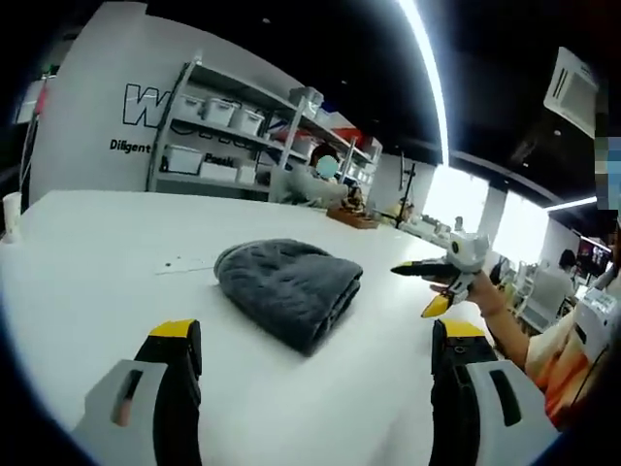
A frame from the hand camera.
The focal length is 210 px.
Between the surface at x=156, y=145 and the surface at x=370, y=344, the one that lies farther from the camera is the surface at x=156, y=145.
A string stretched from the surface at x=370, y=344 to the surface at x=179, y=133 would measure two hundred sixty-two centimetres.
From the viewpoint of this photo, the surface at x=275, y=205 is one hundred eighteen centimetres away.
Measured from the camera, the surface at x=179, y=133 is one hundred eighty centimetres away.
The surface at x=298, y=364 lies at a distance from the surface at x=156, y=145 of about two hundred fifty-two centimetres.
Measured from the camera, the surface at x=298, y=364 is nineteen centimetres away.
